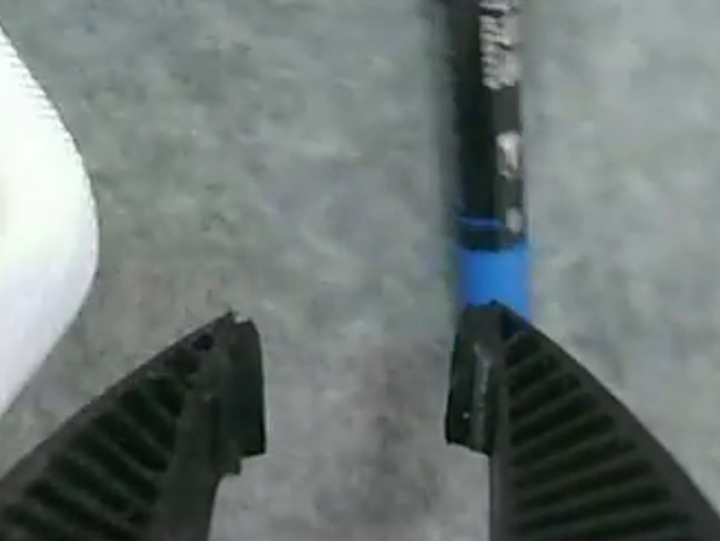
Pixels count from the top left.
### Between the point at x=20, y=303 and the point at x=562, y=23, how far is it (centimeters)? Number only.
9

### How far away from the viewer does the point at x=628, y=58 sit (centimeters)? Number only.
14

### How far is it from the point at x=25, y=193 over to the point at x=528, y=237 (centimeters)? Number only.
7

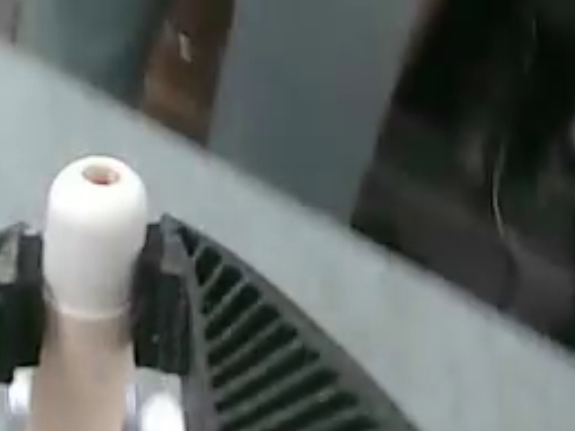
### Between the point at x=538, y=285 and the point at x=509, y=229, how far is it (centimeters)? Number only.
11

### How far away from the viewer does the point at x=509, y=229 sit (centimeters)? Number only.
167

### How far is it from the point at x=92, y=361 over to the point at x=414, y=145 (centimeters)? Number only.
163

